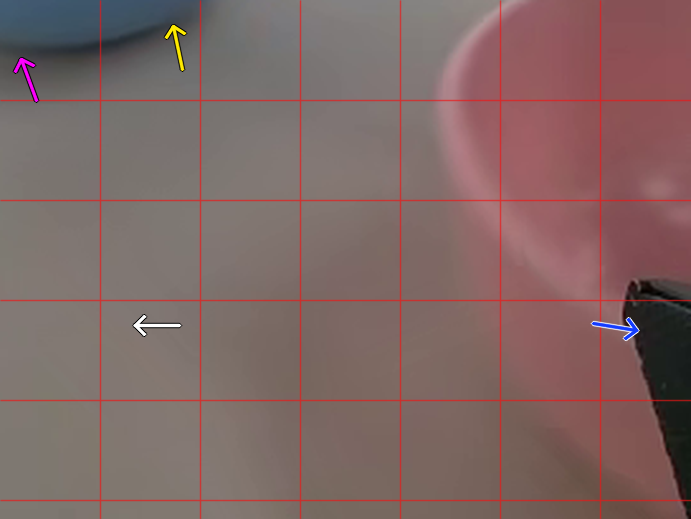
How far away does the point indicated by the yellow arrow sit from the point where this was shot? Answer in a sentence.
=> The estimated depth of the point indicated by the yellow arrow from the camera is 29.4 centimeters.
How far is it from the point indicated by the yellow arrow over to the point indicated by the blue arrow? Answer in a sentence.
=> The distance from the point indicated by the yellow arrow to the point indicated by the blue arrow is 21.7 centimeters.
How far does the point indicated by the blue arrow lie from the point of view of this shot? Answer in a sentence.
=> The distance between the lens and the point indicated by the blue arrow is 10.9 centimeters.
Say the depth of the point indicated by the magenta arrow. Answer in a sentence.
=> The camera's distance to the point indicated by the magenta arrow comes out to 27.9 centimeters.
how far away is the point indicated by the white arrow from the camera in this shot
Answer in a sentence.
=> The distance from the camera to the point indicated by the white arrow is 20.2 centimeters.
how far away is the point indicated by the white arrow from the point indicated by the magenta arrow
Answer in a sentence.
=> The point indicated by the white arrow lies at a distance from the point indicated by the magenta arrow of about 11.7 centimeters.
